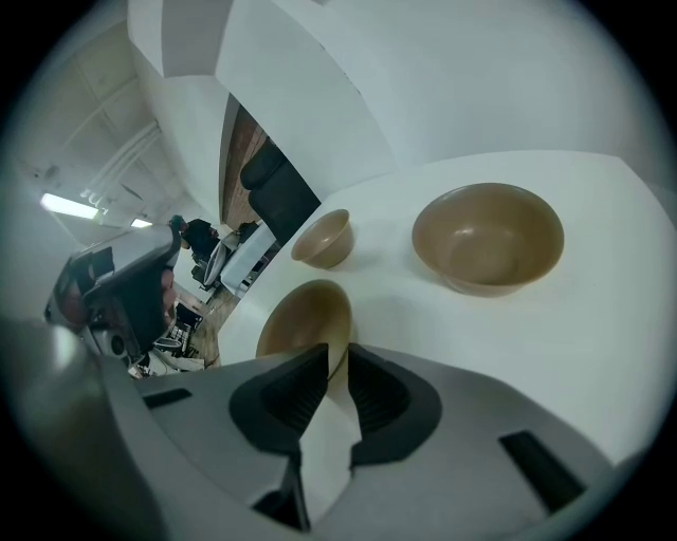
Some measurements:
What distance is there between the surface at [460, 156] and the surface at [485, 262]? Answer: 29.4 cm
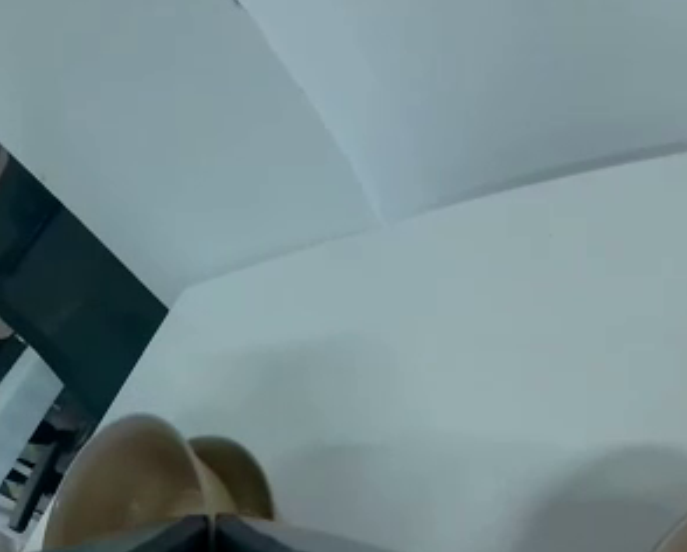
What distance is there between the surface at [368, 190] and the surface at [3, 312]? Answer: 89.7 cm
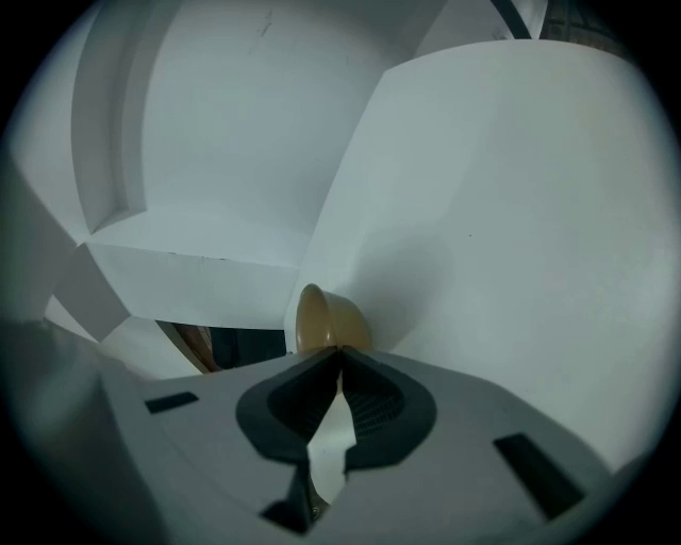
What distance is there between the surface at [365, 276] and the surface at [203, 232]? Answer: 50.5 cm
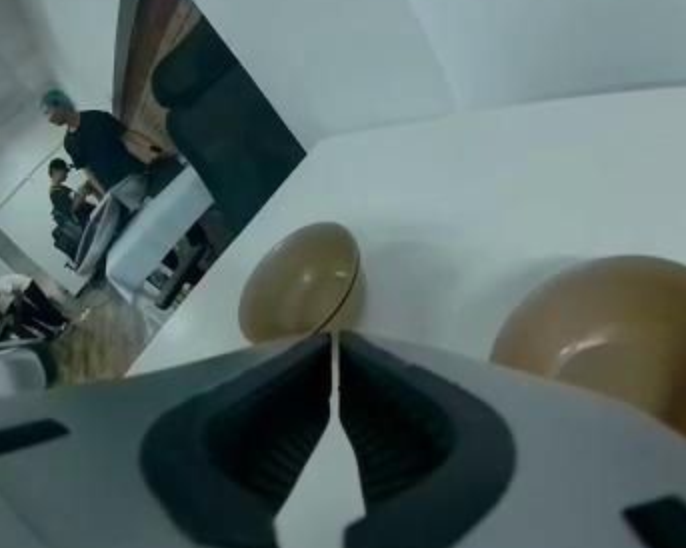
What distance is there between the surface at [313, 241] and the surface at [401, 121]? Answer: 25.8 cm
